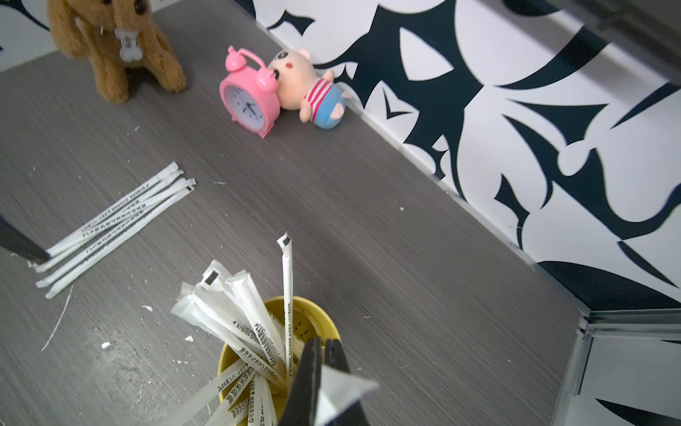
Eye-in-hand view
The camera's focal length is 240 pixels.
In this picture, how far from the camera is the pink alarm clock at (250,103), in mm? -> 427 mm
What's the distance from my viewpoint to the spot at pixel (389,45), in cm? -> 44.4 cm
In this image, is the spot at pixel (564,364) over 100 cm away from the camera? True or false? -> False
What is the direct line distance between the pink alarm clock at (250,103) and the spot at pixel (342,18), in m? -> 0.250 m
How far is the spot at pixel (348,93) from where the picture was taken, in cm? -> 56.8 cm
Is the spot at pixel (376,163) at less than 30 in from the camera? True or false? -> True
